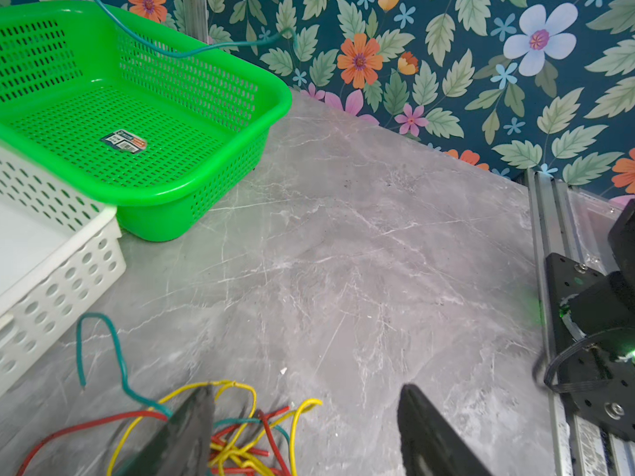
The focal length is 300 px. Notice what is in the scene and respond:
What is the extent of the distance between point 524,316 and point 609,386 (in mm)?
85

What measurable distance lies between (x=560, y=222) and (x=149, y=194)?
57.1 centimetres

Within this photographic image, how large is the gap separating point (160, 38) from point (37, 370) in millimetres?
402

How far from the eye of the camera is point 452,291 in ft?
1.160

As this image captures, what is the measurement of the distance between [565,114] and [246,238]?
1.816 ft

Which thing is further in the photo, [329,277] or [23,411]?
[329,277]

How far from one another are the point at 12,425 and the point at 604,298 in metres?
0.480

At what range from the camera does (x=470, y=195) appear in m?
0.482

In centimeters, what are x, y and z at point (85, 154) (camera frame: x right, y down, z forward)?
(-29.2, -9.9, 36.6)

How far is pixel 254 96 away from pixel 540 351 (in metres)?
0.445

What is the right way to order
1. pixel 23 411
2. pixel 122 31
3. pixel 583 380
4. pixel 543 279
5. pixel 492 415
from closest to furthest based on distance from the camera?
pixel 23 411 → pixel 492 415 → pixel 583 380 → pixel 543 279 → pixel 122 31

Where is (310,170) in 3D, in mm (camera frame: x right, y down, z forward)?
(-12, -96, 445)

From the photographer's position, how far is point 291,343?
0.276m

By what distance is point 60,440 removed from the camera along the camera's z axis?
0.202m

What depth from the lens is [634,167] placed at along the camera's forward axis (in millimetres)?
502

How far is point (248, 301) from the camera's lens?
292mm

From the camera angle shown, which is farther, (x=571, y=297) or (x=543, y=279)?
(x=543, y=279)

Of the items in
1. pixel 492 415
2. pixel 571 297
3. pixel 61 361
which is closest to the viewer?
pixel 61 361

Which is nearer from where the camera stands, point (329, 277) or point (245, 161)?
point (329, 277)

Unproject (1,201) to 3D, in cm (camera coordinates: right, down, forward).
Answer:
(-32.4, -3.5, 29.6)

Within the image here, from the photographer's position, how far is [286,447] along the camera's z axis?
22.6 cm

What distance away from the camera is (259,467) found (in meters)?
0.211

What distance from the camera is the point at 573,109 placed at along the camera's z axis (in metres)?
0.490
